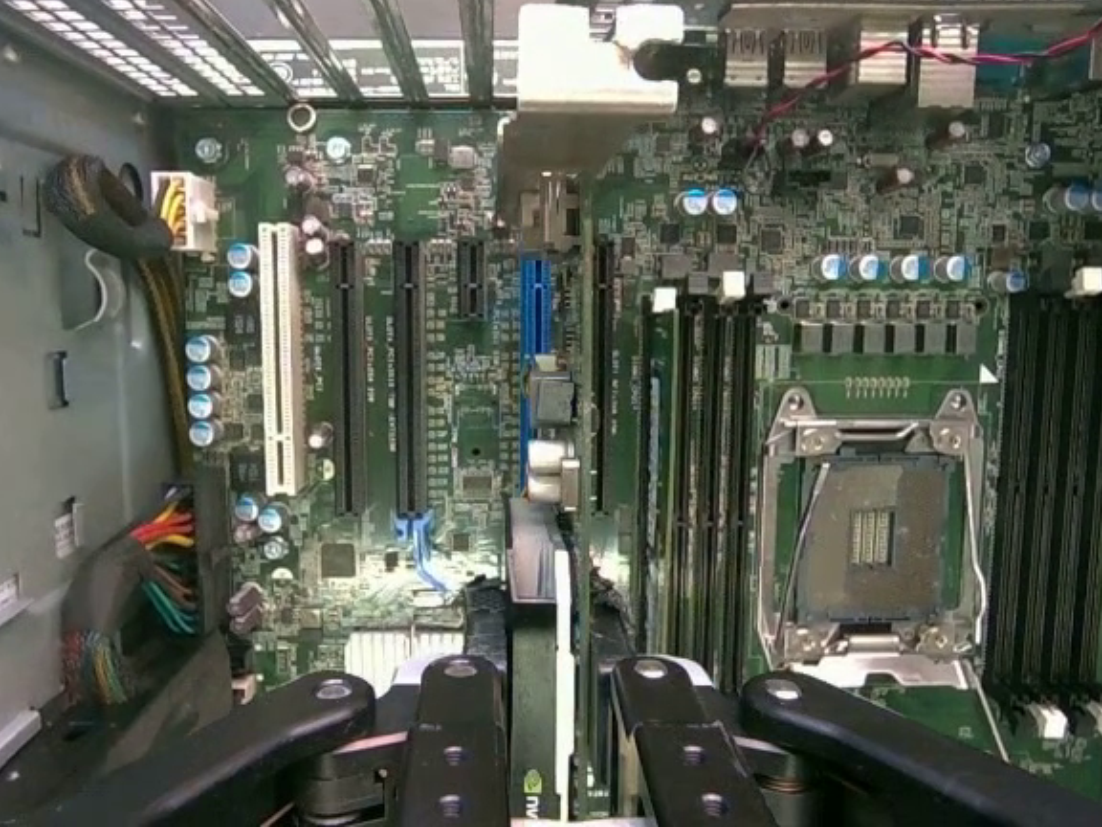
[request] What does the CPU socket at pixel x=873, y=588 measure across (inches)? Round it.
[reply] It measures about 3 in.
